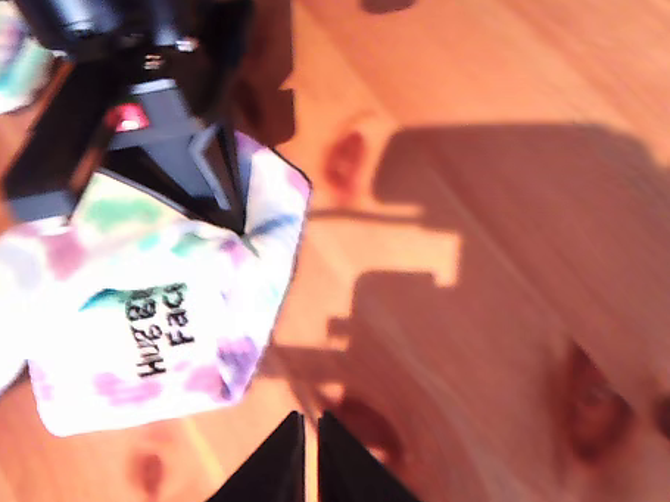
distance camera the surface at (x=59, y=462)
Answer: 29.1 centimeters, roughly.
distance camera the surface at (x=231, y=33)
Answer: 23.3 centimeters, roughly.
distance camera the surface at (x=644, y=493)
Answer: 22.7 centimeters, roughly.
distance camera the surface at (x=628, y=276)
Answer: 23.9 centimeters, roughly.
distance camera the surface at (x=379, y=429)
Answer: 25.4 centimeters, roughly.
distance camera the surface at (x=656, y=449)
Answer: 22.8 centimeters, roughly.
